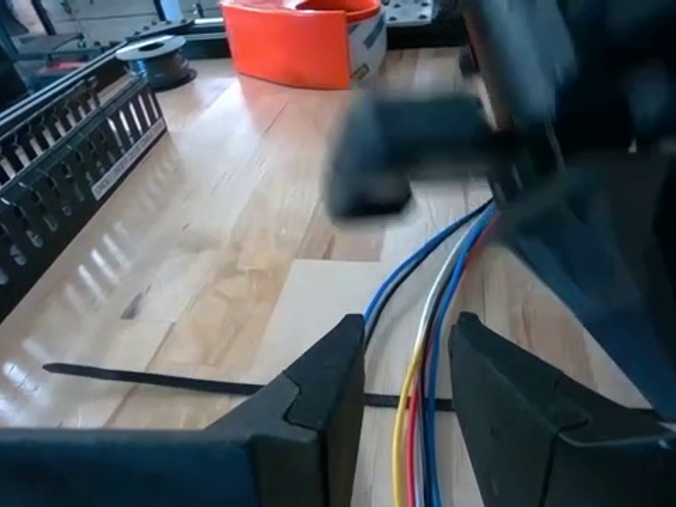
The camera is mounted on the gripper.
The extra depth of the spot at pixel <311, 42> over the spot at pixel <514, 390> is 329 millimeters.
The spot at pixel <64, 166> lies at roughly 275 millimeters from the camera.
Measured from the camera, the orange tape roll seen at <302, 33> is 396 millimeters away.
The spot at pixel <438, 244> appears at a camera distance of 231 millimeters.
